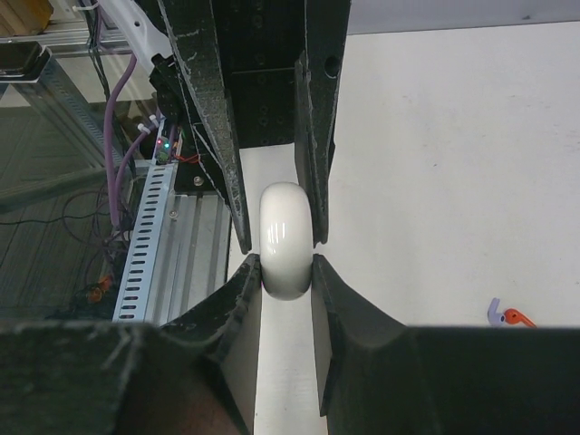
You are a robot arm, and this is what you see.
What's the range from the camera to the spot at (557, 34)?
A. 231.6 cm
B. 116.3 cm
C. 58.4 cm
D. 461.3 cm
C. 58.4 cm
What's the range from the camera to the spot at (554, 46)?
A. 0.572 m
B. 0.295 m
A. 0.572 m
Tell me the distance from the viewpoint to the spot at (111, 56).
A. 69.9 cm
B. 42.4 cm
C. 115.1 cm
A. 69.9 cm
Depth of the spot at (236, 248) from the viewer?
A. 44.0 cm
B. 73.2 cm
A. 44.0 cm
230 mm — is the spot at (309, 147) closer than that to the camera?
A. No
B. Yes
B. Yes
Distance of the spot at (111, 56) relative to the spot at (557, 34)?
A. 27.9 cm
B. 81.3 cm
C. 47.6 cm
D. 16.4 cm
B. 81.3 cm
